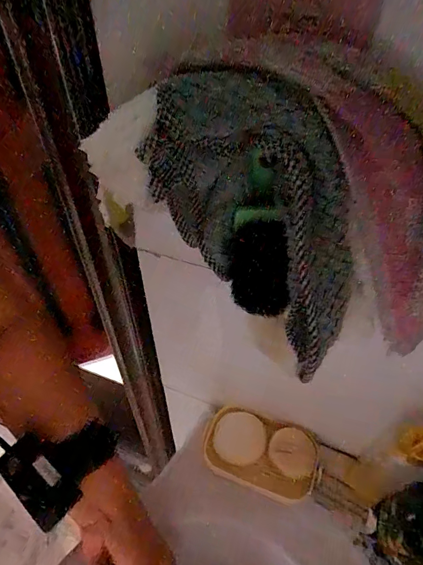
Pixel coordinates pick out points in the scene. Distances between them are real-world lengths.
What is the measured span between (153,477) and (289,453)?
0.16 meters

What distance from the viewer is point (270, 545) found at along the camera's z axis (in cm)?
38.3

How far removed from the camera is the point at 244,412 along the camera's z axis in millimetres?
449

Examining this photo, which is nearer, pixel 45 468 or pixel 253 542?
pixel 45 468

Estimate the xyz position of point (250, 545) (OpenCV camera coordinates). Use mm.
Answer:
(42, 286, 386)

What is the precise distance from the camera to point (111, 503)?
1.048ft

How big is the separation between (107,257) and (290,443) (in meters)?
0.30

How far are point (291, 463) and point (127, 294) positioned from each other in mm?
271

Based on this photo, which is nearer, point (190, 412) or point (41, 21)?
point (41, 21)

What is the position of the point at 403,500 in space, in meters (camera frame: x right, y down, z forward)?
(0.185, 0.209, 0.342)

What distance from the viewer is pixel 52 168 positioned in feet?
0.99

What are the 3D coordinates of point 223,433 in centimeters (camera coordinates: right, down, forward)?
(1.5, 18.7, 43.9)

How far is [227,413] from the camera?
1.484 feet

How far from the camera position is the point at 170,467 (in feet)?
1.40

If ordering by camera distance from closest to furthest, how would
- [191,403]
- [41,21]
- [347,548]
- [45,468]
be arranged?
[41,21] → [45,468] → [347,548] → [191,403]

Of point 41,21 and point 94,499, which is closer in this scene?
point 41,21

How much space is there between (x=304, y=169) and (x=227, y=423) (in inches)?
14.57

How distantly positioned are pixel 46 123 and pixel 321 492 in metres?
0.46

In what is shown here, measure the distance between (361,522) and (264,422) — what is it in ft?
0.46

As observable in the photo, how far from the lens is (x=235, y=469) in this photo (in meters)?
0.41

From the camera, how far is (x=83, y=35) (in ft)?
0.73

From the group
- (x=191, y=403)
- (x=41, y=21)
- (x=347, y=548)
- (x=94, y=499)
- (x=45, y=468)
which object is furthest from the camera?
(x=191, y=403)

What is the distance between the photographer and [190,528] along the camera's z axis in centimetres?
39.8
